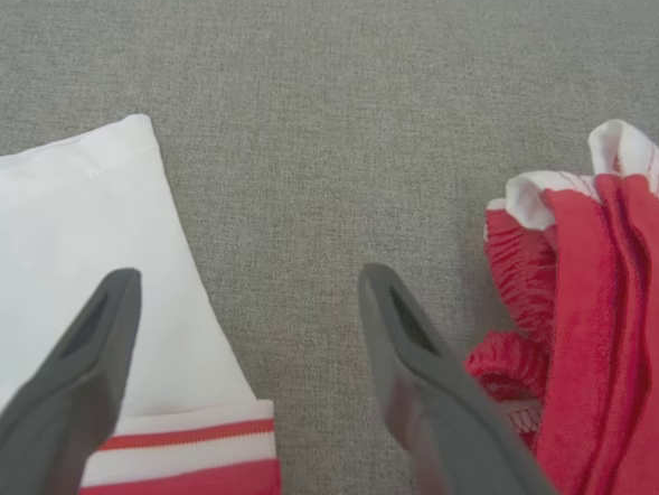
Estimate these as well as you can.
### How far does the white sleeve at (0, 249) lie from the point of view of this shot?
approx. 0.170 meters

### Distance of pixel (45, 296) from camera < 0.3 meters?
yes

